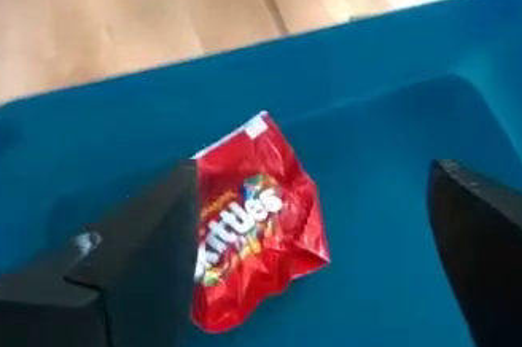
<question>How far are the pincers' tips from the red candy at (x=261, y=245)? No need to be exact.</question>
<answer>roughly 11 cm</answer>
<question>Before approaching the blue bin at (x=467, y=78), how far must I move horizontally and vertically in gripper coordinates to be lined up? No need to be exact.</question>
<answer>right 9 cm / down 4 cm</answer>
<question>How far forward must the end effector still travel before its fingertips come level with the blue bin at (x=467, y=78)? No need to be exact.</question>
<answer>roughly 18 cm</answer>
